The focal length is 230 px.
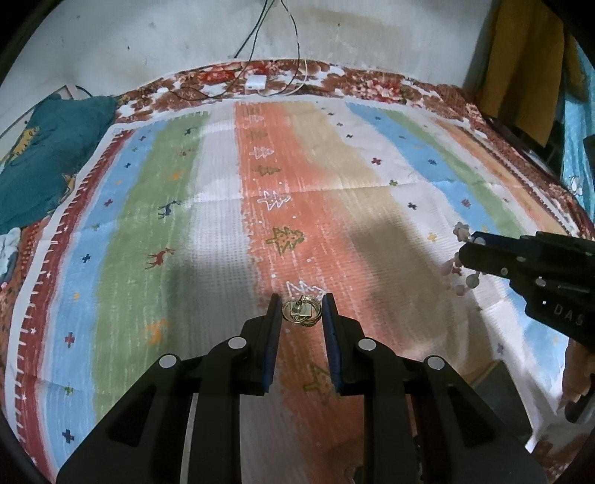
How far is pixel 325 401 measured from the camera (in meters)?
0.149

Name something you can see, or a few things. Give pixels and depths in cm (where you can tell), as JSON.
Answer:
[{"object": "white charger", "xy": [256, 83], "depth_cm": 62.5}, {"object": "teal pillow", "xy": [48, 156]}, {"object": "small gold earring", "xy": [301, 315], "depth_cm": 11.7}, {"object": "striped mat", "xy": [223, 231], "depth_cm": 24.8}]

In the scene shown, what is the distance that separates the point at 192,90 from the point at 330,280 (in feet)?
2.546

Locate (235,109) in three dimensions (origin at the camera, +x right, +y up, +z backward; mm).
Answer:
(-165, 341, -483)

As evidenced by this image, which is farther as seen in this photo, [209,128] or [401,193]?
[209,128]

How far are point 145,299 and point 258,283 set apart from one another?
0.119 meters

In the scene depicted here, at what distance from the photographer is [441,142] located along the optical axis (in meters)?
0.499

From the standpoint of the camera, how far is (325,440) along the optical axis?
12.7 cm

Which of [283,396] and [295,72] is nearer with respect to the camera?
[283,396]

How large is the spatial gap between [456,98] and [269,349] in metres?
1.294

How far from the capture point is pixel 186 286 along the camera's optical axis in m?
0.201

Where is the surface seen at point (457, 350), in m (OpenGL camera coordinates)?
(0.158, -0.106, -0.174)

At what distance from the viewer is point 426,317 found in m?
0.200

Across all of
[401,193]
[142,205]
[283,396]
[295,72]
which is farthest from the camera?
[295,72]

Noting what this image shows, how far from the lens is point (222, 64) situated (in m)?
0.653

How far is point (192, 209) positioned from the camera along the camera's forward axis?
26.6 centimetres

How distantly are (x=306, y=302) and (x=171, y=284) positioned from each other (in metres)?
0.154

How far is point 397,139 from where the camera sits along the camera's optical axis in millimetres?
453
